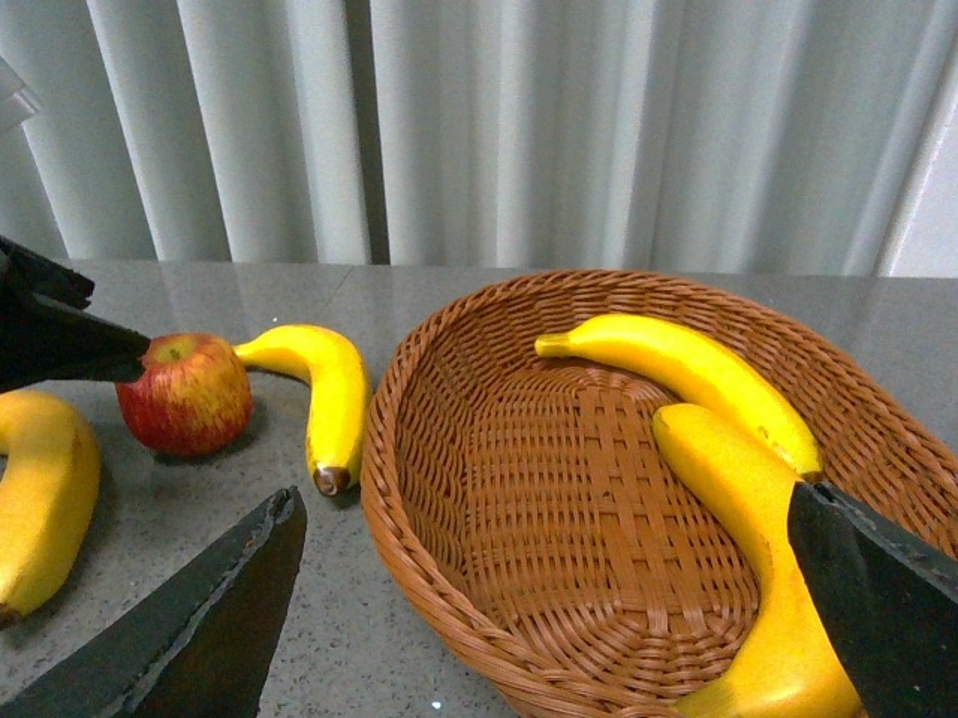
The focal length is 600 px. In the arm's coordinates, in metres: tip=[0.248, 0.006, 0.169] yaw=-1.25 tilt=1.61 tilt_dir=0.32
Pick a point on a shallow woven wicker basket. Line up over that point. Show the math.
Shallow woven wicker basket: at (533, 527)
Going straight down, the gripper lands: below the picture
Gap right in the picture ≈ 0.015 m
Gap up in the picture ≈ 0.146 m
Picture right, in the arm's axes = (cos(yaw), sin(yaw)) = (cos(-1.25), sin(-1.25)) = (0.315, -0.949)
Picture up, in the arm's axes = (-sin(yaw), cos(yaw)) = (0.949, 0.315)
Move = gap right × picture right + gap up × picture up = 0.015 × (0.315, -0.949) + 0.146 × (0.949, 0.315) = (0.143, 0.032) m
Target = tip + move = (0.248, 0.006) + (0.143, 0.032) = (0.391, 0.038) m
Length of the move = √(0.143² + 0.032²) = 0.147 m
Lined up to begin with (within 0.02 m)? 0.147 ≥ 0.02, so no
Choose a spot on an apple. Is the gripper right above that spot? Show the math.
Apple: at (187, 407)
Going straight down, the gripper lands: below the picture
Gap right in the picture ≈ -0.173 m
Gap up in the picture ≈ 0.201 m
Picture right, in the arm's axes = (cos(yaw), sin(yaw)) = (cos(-1.25), sin(-1.25)) = (0.315, -0.949)
Picture up, in the arm's axes = (-sin(yaw), cos(yaw)) = (0.949, 0.315)
Move = gap right × picture right + gap up × picture up = -0.173 × (0.315, -0.949) + 0.201 × (0.949, 0.315) = (0.136, 0.227) m
Target = tip + move = (0.248, 0.006) + (0.136, 0.227) = (0.384, 0.233) m
Length of the move = √(0.136² + 0.227²) = 0.265 m
Lined up (within 0.02 m)? 0.265 ≥ 0.02, so no
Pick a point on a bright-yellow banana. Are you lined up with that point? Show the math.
Bright-yellow banana: at (660, 350)
Going straight down, the gripper lands: below the picture
Gap right in the picture ≈ 0.105 m
Gap up in the picture ≈ 0.270 m
Picture right, in the arm's axes = (cos(yaw), sin(yaw)) = (cos(-1.25), sin(-1.25)) = (0.315, -0.949)
Picture up, in the arm's axes = (-sin(yaw), cos(yaw)) = (0.949, 0.315)
Move = gap right × picture right + gap up × picture up = 0.105 × (0.315, -0.949) + 0.270 × (0.949, 0.315) = (0.289, -0.015) m
Target = tip + move = (0.248, 0.006) + (0.289, -0.015) = (0.537, -0.009) m
Length of the move = √(0.289² + (-0.015)²) = 0.289 m
Lined up (within 0.02 m)? 0.289 ≥ 0.02, so no
